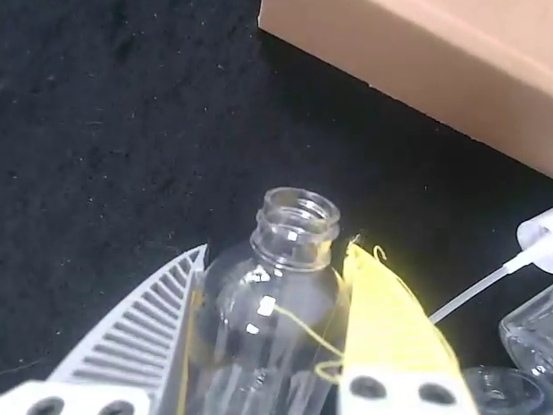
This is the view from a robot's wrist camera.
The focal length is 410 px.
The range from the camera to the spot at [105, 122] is 15.8 cm.
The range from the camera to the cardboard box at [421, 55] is 12.9 cm.
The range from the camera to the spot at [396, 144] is 16.8 cm.
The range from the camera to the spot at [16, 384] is 15.3 cm.
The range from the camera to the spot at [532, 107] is 12.9 cm.
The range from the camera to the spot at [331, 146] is 16.6 cm.
